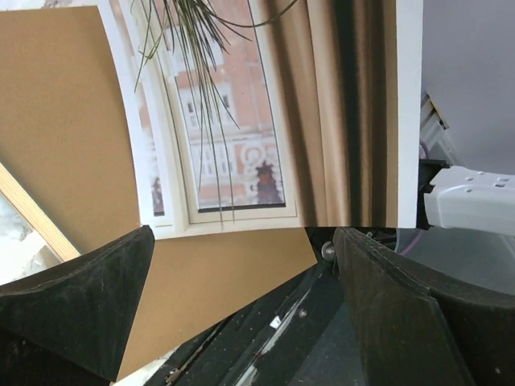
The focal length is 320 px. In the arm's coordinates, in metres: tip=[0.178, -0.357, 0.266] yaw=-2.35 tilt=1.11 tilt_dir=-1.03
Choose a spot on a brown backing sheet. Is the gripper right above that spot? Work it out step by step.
Brown backing sheet: pixel (65, 146)
Spot straight below the gripper: (160, 247)
Gap right in the picture ≈ -0.105 m
Gap up in the picture ≈ 0.107 m
Picture right, in the arm's axes = (cos(yaw), sin(yaw)) = (cos(-2.35), sin(-2.35)) = (-0.703, -0.711)
Picture up, in the arm's axes = (-sin(yaw), cos(yaw)) = (0.711, -0.703)
Move = gap right · picture right + gap up · picture up = -0.105 · (-0.703, -0.711) + 0.107 · (0.711, -0.703) = (0.150, -0.001) m
Target = tip + move = (0.178, -0.357) + (0.150, -0.001) = (0.328, -0.358) m
Distance to move = √(0.150² + (-0.001)²) = 0.150 m
Lined up (within 0.02 m)? 0.150 ≥ 0.02, so no
